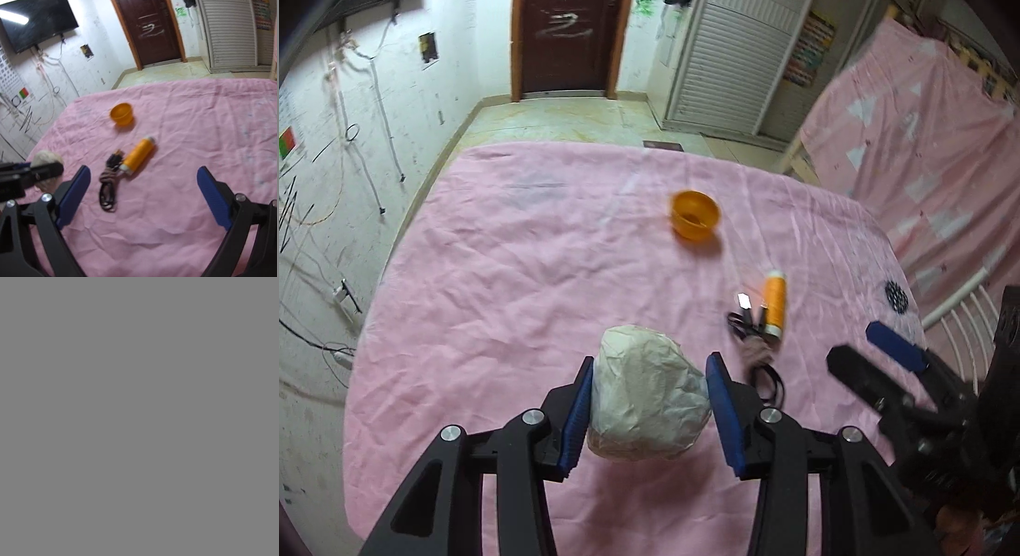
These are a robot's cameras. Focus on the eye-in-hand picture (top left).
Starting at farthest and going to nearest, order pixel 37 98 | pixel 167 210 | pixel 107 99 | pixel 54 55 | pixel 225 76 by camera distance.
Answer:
pixel 225 76 → pixel 54 55 → pixel 37 98 → pixel 107 99 → pixel 167 210

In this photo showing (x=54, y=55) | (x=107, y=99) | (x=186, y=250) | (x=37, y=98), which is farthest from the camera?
(x=54, y=55)

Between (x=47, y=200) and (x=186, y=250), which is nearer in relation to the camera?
(x=47, y=200)

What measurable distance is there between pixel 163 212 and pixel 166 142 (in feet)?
0.304

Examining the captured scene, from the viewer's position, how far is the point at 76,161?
222 millimetres

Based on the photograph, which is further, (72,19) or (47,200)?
(72,19)

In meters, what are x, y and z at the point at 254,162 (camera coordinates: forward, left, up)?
(0.123, -0.130, -0.030)

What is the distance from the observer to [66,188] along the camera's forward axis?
0.078 meters

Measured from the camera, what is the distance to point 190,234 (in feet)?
0.345

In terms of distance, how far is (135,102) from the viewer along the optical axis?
11.03 inches

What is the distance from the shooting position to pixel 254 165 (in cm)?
12.1

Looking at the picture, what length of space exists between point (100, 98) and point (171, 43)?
235.1cm

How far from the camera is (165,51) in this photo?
7.074ft

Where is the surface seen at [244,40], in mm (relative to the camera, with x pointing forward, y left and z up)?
(1141, -1365, 1242)

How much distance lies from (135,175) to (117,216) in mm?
55

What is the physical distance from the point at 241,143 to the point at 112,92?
29.6cm

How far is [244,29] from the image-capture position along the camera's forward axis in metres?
1.017

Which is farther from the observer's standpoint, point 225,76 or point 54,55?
point 225,76

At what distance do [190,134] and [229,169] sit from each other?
0.071m

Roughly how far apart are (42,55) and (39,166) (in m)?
1.325

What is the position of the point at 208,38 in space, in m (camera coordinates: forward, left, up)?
(1.303, -0.863, 1.219)

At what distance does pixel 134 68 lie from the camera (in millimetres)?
2458

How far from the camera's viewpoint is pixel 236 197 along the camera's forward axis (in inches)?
2.51
